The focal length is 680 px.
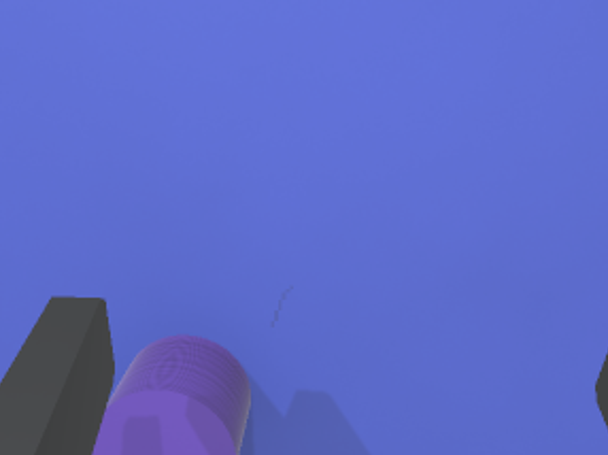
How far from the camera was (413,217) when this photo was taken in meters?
0.132

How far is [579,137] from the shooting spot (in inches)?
4.92

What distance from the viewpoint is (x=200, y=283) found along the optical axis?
13.8 cm

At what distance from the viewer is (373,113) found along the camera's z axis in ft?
0.412

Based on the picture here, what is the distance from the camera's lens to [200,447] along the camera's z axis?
12.5cm

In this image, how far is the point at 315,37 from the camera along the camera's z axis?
12.2 cm

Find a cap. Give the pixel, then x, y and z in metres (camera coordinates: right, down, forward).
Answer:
[173,428], at (-0.023, 0.035, 0.124)

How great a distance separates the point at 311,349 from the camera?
0.464 feet

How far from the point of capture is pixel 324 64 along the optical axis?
0.404ft
